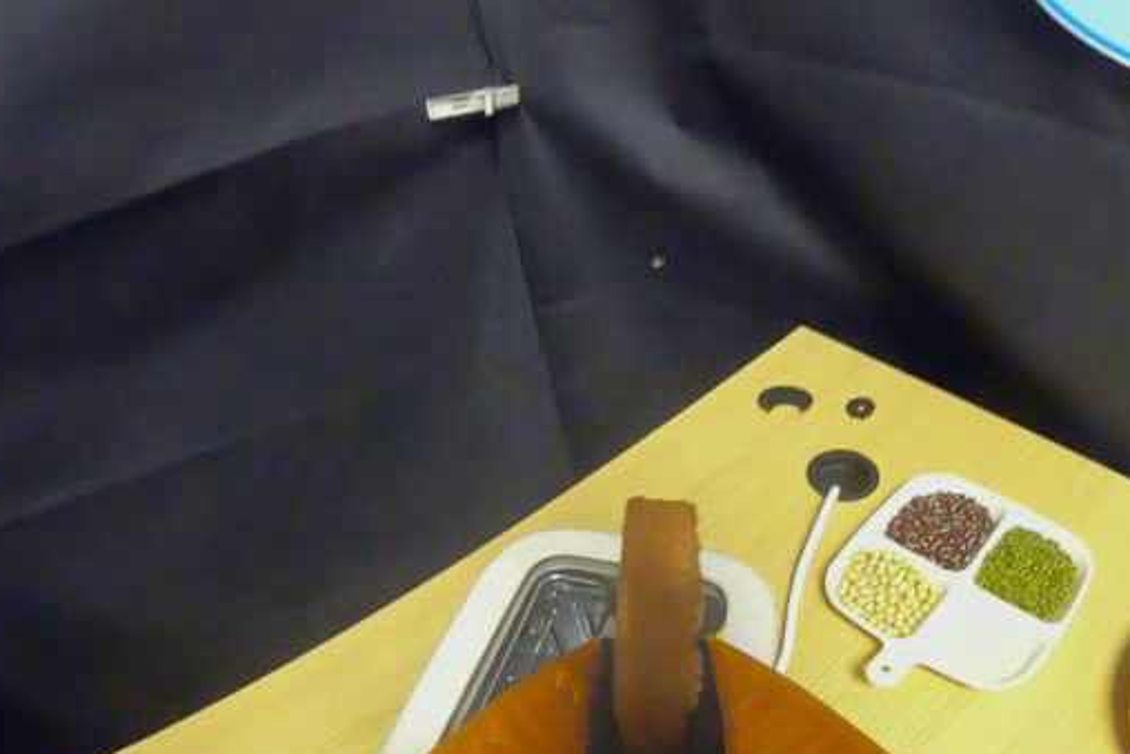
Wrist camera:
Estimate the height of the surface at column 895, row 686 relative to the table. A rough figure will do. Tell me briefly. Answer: Its height is 0 cm.
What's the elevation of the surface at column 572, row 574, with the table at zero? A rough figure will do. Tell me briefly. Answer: It's 16 cm up.
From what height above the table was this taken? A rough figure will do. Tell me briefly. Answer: The camera is at 41 cm.
